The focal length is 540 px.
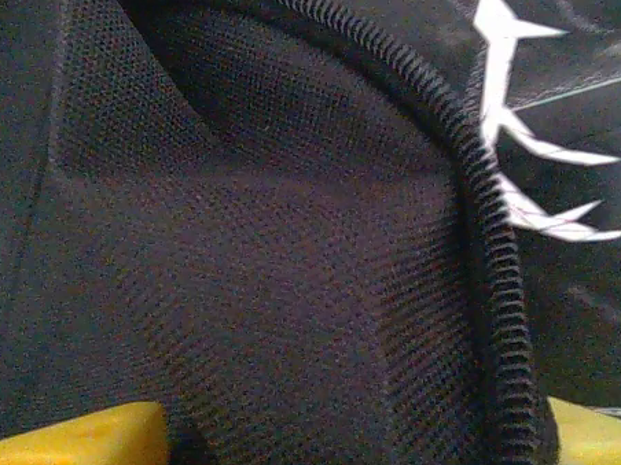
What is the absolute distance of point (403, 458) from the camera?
67 mm

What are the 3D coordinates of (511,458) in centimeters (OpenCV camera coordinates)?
(2.5, 2.8, 6.8)

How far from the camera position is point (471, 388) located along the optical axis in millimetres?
90

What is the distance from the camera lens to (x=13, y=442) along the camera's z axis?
2.97 inches

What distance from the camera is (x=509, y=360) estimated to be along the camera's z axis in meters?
0.085

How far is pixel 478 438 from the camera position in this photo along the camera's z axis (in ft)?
0.280

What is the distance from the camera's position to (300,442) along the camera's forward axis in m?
0.086

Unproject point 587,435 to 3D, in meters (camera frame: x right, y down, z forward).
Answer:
(0.037, 0.027, 0.073)

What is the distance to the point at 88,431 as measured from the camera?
7.9 centimetres

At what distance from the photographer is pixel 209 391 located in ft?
0.302

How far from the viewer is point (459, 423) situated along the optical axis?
0.086m
